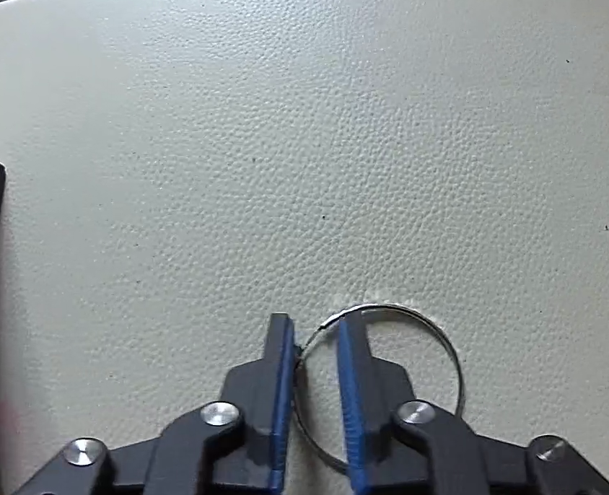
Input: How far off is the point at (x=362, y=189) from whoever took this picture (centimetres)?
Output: Close to 13.8 cm.
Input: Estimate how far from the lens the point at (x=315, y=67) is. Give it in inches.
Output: 6.0 in.
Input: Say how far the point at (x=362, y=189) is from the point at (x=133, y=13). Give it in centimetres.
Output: roughly 12.7 cm
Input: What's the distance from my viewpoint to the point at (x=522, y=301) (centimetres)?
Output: 12.6 cm or so.
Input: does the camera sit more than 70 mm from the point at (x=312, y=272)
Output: Yep.
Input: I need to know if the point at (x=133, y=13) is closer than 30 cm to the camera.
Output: Yep.
